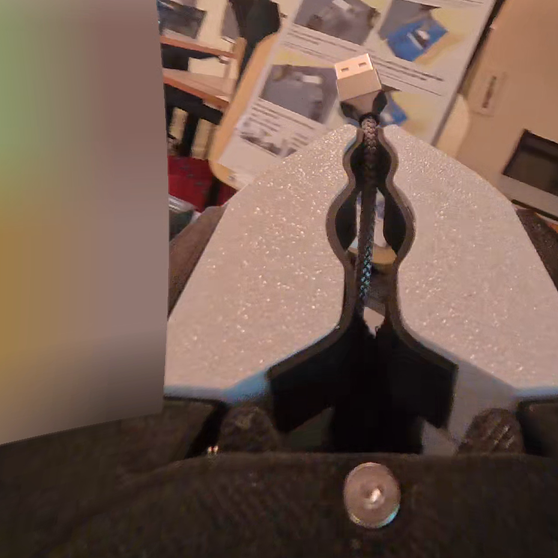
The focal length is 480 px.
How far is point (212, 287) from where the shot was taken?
84 millimetres

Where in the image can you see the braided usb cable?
(367, 215)

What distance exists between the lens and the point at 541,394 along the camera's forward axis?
64 mm

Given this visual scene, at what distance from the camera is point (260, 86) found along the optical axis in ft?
2.18

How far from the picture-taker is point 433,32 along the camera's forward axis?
20.76 inches

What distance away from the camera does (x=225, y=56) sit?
2.83 metres

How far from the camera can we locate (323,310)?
0.08 m

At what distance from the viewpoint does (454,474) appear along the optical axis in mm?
56

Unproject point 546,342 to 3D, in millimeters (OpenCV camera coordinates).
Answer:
(39, 9, 68)

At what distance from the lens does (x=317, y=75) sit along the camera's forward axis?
61.5 centimetres
